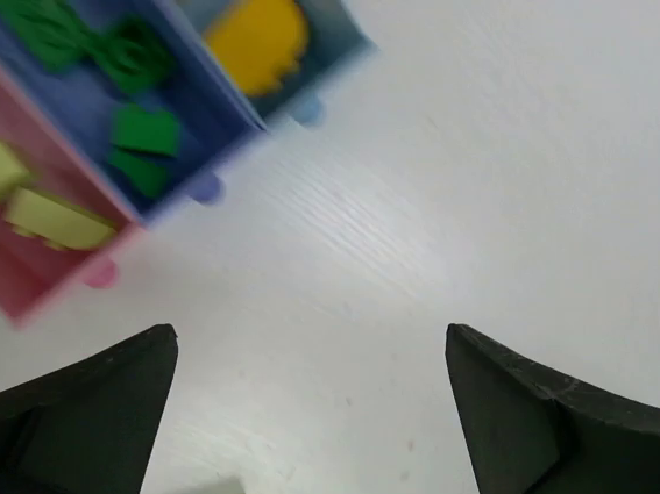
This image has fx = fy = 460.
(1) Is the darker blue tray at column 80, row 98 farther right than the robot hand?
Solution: No
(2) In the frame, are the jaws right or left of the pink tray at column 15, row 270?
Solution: Right
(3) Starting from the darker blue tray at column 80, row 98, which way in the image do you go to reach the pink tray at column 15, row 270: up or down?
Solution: Down
